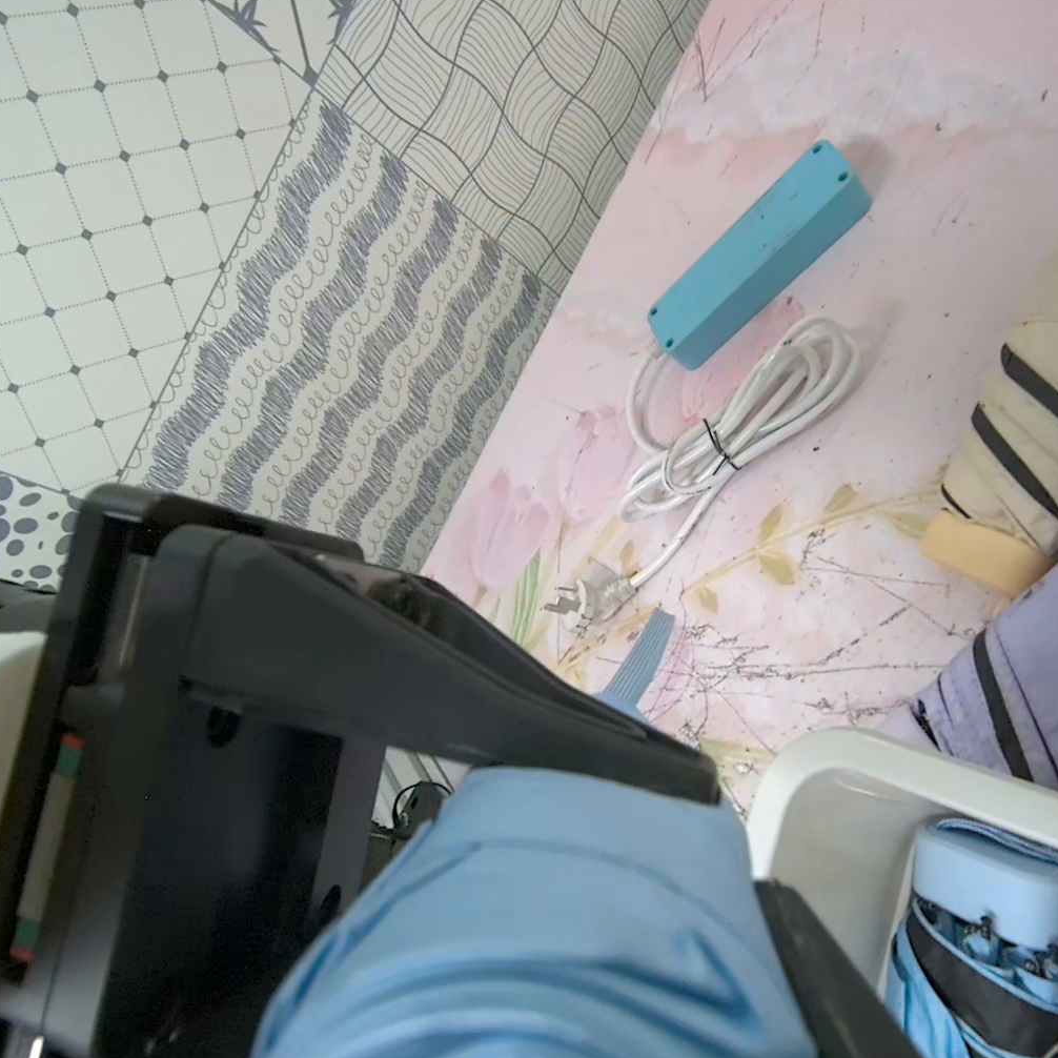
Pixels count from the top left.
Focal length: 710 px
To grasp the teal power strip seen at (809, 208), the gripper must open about 0.056 m.
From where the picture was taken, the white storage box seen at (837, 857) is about 0.258 m away.
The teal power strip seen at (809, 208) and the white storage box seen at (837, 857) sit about 0.368 m from each other.
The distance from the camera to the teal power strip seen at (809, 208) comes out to 0.457 m.
